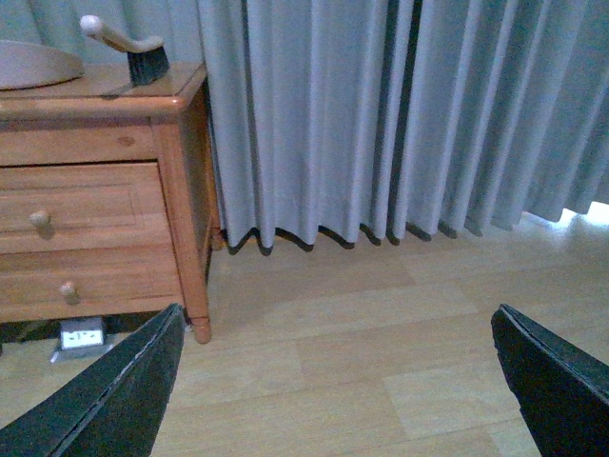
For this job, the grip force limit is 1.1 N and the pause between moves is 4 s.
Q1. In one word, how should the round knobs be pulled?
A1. Gently

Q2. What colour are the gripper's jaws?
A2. Black or very dark

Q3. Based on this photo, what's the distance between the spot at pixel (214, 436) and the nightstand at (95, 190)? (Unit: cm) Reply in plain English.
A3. Measured point to point, the spot at pixel (214, 436) and the nightstand at (95, 190) are 45.3 cm apart.

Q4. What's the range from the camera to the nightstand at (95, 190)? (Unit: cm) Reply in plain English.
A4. Relative to the camera, the nightstand at (95, 190) sits at a depth of 59.0 cm.

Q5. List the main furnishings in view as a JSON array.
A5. ["wooden drawer unit", "curtain"]

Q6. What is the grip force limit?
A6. The grip force limit is 1.1 N.

